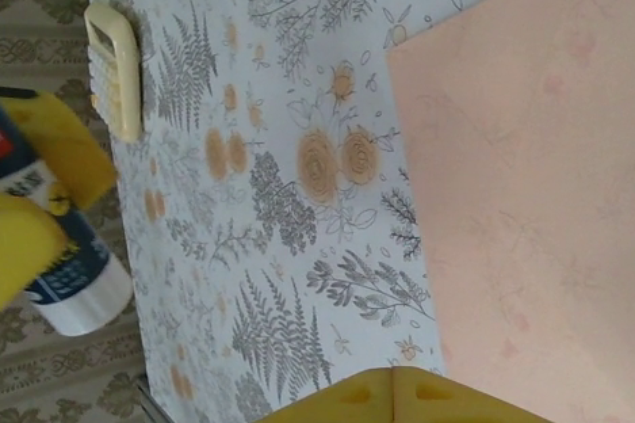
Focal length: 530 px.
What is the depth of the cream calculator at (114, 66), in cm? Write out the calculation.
Actual size ≈ 13.5 cm
Edges: (109, 4), (121, 138)
Apparent size = √((121 - 109)² + (138 - 4)²) = 135 px
Depth = focal length · actual size / apparent size = 530 · 13.5 / 135 = 53.0 cm
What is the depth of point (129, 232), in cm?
67.7
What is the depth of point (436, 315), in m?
0.23
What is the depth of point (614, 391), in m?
0.17
